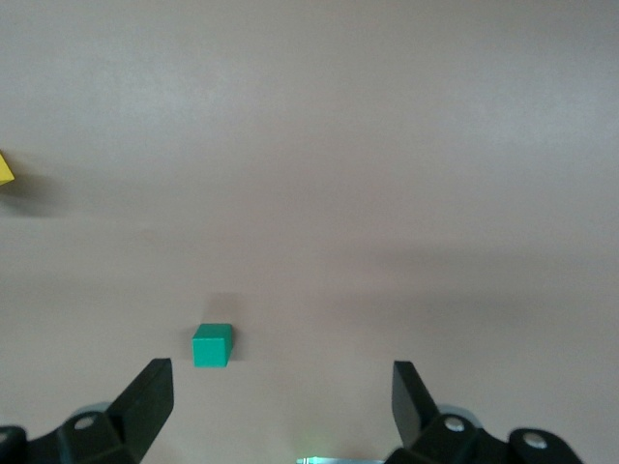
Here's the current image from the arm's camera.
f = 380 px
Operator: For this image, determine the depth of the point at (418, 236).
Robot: 58.2 cm
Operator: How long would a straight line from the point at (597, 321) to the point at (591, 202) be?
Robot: 20.6 cm
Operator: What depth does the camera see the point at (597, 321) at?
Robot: 62.2 cm
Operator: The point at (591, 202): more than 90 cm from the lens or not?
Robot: no
